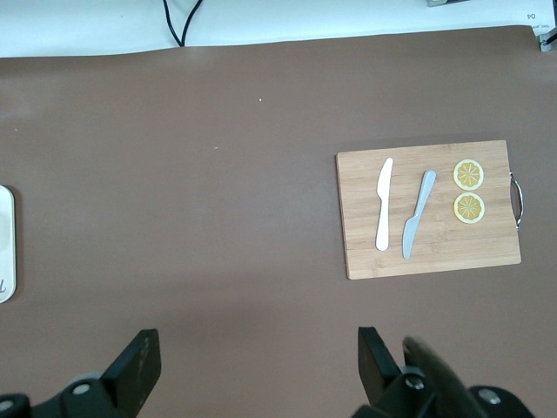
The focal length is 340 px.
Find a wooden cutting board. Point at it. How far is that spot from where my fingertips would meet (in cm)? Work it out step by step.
Where the fingertips would meet: pixel (258, 333), depth ≈ 16.4 cm
Wooden cutting board: pixel (447, 244), depth ≈ 63.0 cm
Ahead = object depth − fingertip depth = 63.0 − 16.4 = 46.6 cm
Right of the fingertips ≈ 32.5 cm
Down from the fingertips ≈ 0.4 cm
Distance = √(ahead² + right² + down²) = √(46.6² + 32.5² + 0.4²) = 56.8 cm
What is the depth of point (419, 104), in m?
0.656
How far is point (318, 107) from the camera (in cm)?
65.1
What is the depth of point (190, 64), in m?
0.652
